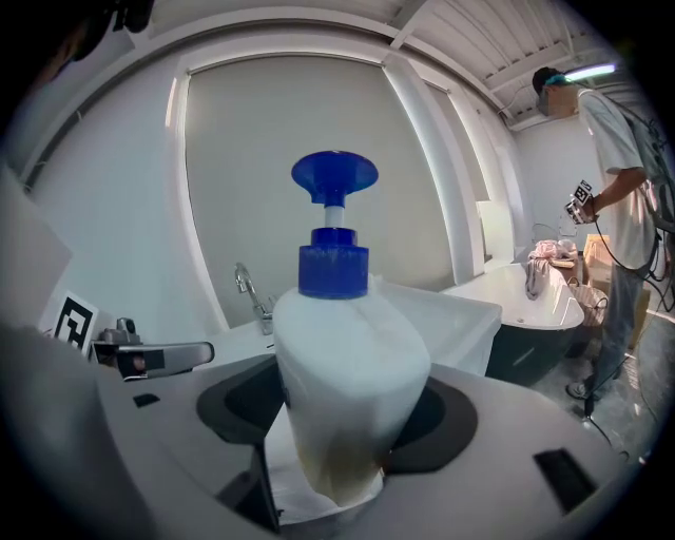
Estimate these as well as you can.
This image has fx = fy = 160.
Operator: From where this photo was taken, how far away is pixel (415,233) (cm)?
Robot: It's about 99.0 centimetres away.
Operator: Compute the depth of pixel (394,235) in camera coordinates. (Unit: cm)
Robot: Estimated at 93.7 centimetres.
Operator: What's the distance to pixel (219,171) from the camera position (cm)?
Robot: Maybe 59.2 centimetres.
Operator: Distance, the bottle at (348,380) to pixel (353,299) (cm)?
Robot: It's about 3.6 centimetres.
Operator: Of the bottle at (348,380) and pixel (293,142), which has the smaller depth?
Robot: The bottle at (348,380).
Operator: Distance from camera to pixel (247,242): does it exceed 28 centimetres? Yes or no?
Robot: yes
